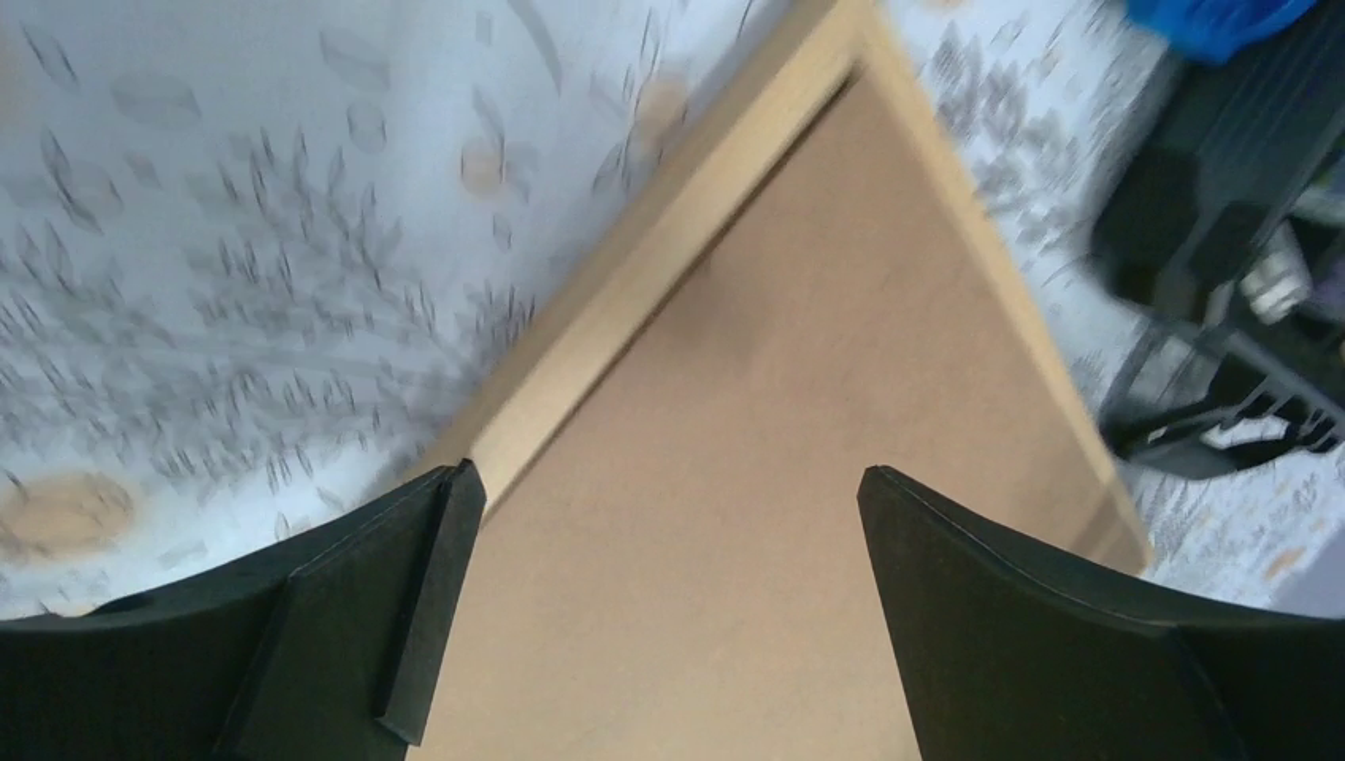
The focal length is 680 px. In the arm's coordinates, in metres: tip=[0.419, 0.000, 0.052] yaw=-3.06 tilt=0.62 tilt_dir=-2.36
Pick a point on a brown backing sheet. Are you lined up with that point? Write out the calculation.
Brown backing sheet: pixel (670, 634)
Going straight down, the gripper lands at: (619, 423)
Gap right in the image ~ 0.017 m
Gap up in the image ~ -0.086 m
Image right, in the arm's axes = (cos(yaw), sin(yaw)) = (cos(-3.06), sin(-3.06)) = (-0.997, -0.082)
Image up, in the arm's axes = (-sin(yaw), cos(yaw)) = (0.082, -0.997)
Move = gap right * image right + gap up * image up = 0.017 * (-0.997, -0.082) + (-0.086) * (0.082, -0.997) = (-0.024, 0.084) m
New position = tip + move = (0.419, 0.000) + (-0.024, 0.084) = (0.395, 0.084) m
Distance to move = sqrt((-0.024)**2 + 0.084**2) = 0.087 m
Lined up (within 0.02 m)? 0.087 >= 0.02, so no
